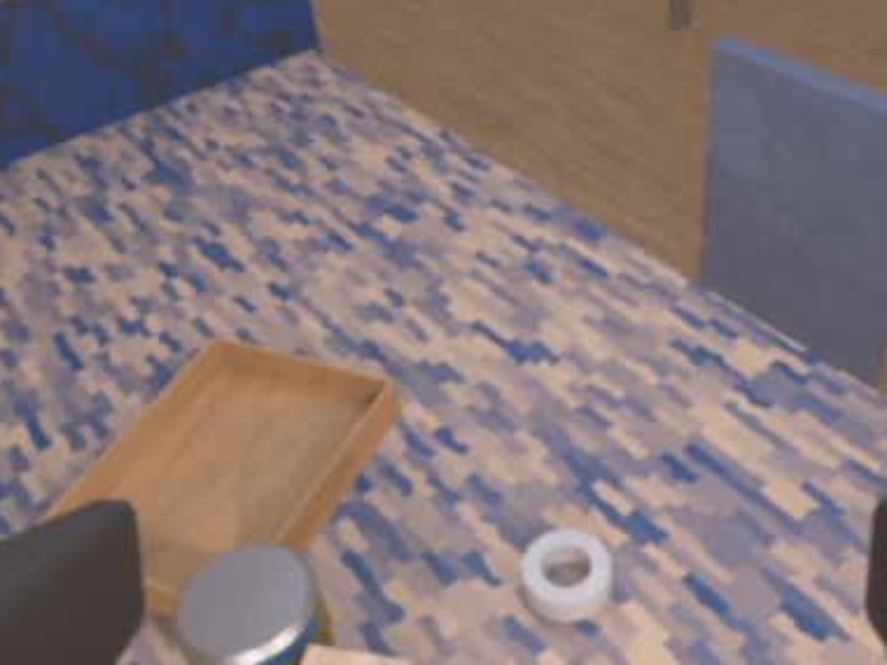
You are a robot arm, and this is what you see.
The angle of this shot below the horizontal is 41°.
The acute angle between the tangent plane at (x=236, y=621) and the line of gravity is 90°.
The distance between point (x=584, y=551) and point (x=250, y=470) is 25.7 centimeters.
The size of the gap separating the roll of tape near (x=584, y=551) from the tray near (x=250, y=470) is 14.6 centimeters.
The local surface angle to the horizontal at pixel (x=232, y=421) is 0°.
